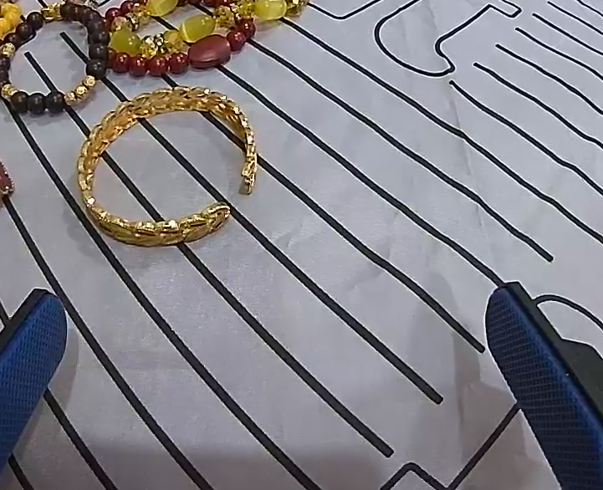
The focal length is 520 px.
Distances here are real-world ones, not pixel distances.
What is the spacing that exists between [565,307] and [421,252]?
0.05 metres

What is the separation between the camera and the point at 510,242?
0.15 m

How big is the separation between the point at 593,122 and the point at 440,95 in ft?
0.21

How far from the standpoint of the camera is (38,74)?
183mm

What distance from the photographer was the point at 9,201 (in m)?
0.15

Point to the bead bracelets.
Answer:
(109, 40)

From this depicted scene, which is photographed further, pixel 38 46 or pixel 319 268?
pixel 38 46

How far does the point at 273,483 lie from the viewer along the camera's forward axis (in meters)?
0.11

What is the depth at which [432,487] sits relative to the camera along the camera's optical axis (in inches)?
4.42

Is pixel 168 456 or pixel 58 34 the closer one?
pixel 168 456

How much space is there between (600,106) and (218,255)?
0.512 feet

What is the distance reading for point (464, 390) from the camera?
12.5 cm

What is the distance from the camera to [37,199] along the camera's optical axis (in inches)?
6.01

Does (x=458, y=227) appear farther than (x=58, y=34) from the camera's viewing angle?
No

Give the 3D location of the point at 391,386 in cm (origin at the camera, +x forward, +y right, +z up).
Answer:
(12.6, 2.3, -3.6)

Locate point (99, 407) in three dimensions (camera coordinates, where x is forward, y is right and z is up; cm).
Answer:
(12.0, -5.0, -4.3)

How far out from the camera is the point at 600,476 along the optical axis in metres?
0.06

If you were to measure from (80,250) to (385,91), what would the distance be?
117mm
